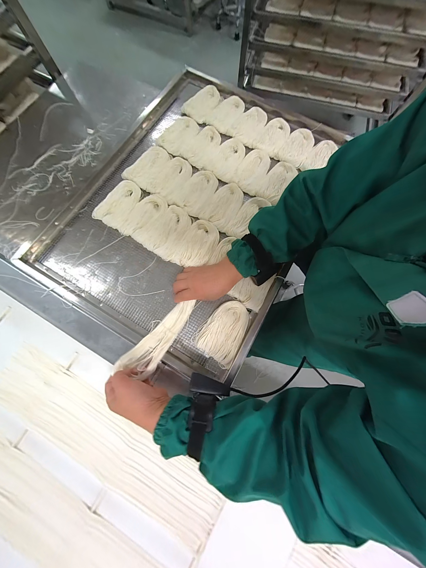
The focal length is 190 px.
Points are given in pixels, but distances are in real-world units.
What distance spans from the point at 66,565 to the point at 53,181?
33.15 inches

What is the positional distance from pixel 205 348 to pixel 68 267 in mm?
398

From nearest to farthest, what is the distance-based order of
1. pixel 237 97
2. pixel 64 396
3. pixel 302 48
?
1. pixel 64 396
2. pixel 237 97
3. pixel 302 48

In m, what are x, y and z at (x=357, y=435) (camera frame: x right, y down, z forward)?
(0.134, 0.141, 0.177)

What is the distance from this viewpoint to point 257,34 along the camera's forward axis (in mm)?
1010

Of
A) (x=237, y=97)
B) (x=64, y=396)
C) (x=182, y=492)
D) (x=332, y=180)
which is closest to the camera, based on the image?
(x=332, y=180)

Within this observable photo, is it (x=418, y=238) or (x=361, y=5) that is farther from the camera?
(x=361, y=5)

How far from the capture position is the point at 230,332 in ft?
1.453

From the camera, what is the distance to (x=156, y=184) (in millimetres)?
529

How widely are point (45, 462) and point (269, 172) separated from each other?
84.8 centimetres

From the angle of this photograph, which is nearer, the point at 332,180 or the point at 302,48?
the point at 332,180

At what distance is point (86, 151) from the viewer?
57.5cm

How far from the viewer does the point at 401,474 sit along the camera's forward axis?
0.476 ft

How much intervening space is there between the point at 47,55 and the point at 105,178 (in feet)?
1.723

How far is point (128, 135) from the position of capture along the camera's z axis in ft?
1.926

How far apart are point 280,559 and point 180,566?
17.8cm

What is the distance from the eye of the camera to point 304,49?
1.005 meters

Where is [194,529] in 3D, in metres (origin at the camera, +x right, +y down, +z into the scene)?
(-0.034, 0.447, 0.347)

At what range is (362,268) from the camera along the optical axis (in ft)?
0.805

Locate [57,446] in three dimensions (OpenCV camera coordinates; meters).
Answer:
(-0.312, 0.325, 0.381)

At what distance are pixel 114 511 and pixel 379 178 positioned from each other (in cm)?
67.7

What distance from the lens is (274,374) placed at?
39.70 inches
